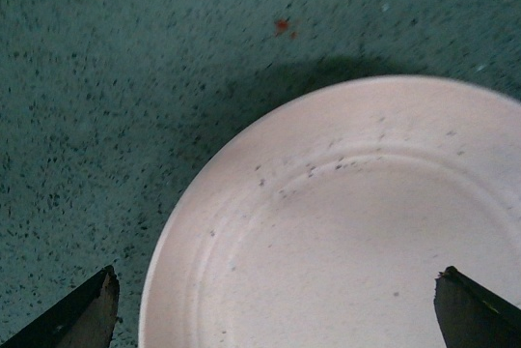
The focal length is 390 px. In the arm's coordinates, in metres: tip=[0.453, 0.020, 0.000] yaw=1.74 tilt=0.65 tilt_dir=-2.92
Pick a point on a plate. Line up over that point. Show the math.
Plate: at (300, 256)
Going straight down, the gripper lands at: (264, 266)
Gap right in the image ≈ 0.018 m
Gap up in the image ≈ 0.005 m
Image right, in the arm's axes = (cos(yaw), sin(yaw)) = (cos(1.74), sin(1.74)) = (-0.168, 0.986)
Image up, in the arm's axes = (-sin(yaw), cos(yaw)) = (-0.986, -0.168)
Move = gap right · image right + gap up · image up = 0.018 · (-0.168, 0.986) + 0.005 · (-0.986, -0.168) = (-0.008, 0.017) m
Goal = tip + move = (0.453, 0.020) + (-0.008, 0.017) = (0.445, 0.037) m
Distance to move = √((-0.008)² + 0.017²) = 0.019 m
Lined up already (within 0.02 m)? 0.019 < 0.02, so yes
